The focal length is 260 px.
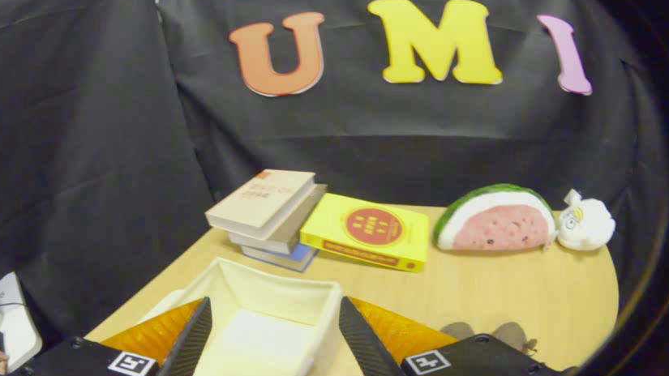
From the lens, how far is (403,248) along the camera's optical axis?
19.34 inches

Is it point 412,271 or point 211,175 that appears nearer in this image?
point 412,271

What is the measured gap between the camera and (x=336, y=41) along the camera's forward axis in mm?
696

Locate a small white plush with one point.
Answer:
(585, 221)

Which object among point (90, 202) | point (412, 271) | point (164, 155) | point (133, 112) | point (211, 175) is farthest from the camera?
point (211, 175)

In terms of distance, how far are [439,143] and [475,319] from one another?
0.58 m

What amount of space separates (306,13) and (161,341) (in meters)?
0.95

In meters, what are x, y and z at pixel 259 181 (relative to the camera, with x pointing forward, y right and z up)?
(0.703, -0.207, 0.022)

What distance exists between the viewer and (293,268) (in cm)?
50.7

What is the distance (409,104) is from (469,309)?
632 millimetres

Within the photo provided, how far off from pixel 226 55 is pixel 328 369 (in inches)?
42.90

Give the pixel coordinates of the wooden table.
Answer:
[526,294]

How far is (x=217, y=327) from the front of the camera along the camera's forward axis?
0.33 metres

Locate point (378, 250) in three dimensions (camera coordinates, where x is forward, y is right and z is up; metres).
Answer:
(0.484, 0.087, -0.136)

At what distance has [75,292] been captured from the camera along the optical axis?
0.55m

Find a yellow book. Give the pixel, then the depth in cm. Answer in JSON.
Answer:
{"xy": [367, 231], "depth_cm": 53.5}

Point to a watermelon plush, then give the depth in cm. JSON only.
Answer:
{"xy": [495, 220], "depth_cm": 47.6}

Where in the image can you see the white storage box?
(315, 368)

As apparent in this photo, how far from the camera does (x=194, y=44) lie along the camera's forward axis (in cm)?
78.6

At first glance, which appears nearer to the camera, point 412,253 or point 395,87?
point 412,253

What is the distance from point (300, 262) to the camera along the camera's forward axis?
1.650ft

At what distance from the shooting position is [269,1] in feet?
2.19
